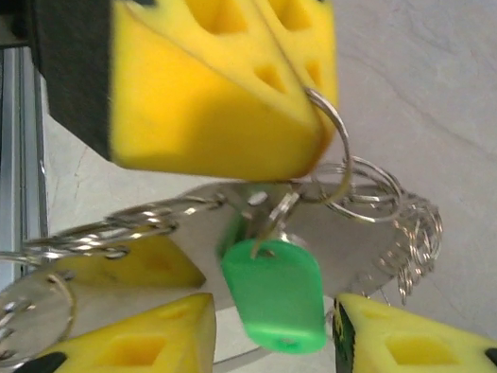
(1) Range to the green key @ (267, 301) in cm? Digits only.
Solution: 9.6
